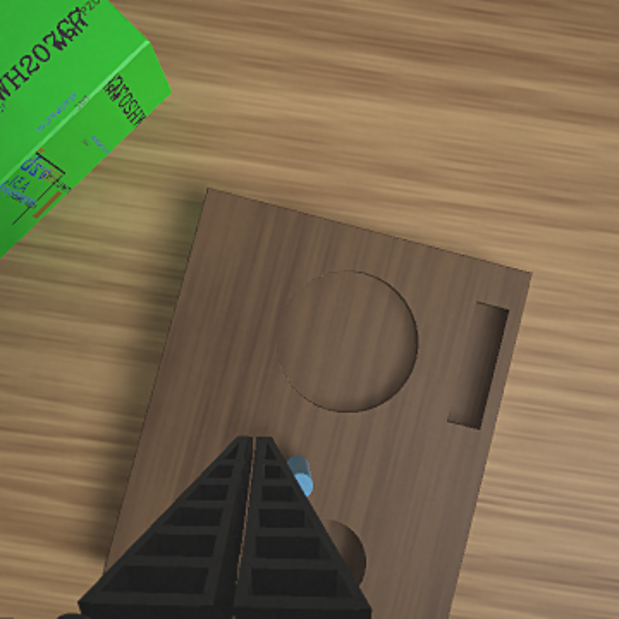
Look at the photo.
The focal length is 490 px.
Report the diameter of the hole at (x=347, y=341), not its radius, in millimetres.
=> 49
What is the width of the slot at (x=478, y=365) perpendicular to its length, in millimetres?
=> 12
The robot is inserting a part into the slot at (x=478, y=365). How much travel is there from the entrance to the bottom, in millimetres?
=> 5
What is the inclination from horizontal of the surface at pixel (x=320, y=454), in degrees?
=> 0
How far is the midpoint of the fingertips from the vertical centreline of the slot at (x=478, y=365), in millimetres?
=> 76
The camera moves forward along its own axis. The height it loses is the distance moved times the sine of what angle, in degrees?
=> 86
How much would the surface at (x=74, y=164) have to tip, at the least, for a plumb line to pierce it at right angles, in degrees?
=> 90
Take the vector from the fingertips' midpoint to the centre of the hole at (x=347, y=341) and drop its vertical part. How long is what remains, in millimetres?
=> 36
